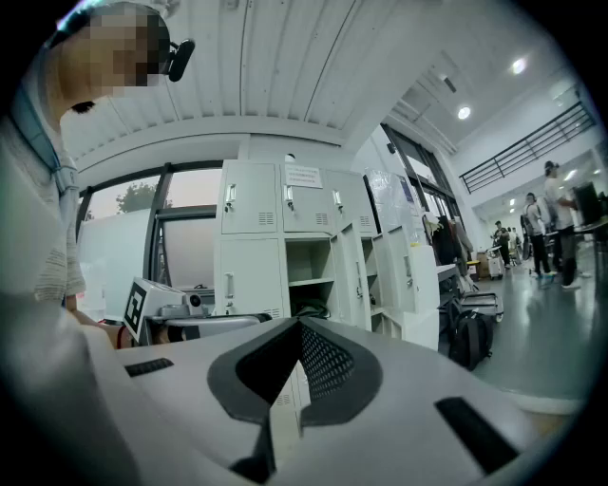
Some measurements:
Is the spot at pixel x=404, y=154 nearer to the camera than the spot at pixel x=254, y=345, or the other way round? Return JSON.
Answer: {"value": "spot at pixel x=254, y=345"}
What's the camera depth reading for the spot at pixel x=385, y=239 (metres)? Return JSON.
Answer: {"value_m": 0.703}
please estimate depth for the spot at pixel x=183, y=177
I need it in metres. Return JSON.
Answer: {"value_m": 1.332}
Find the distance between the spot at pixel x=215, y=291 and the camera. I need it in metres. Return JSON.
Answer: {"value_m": 0.539}
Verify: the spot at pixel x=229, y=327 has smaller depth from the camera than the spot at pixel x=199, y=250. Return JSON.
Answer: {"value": true}
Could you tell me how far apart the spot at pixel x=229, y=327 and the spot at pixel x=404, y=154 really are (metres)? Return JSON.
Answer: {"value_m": 3.835}
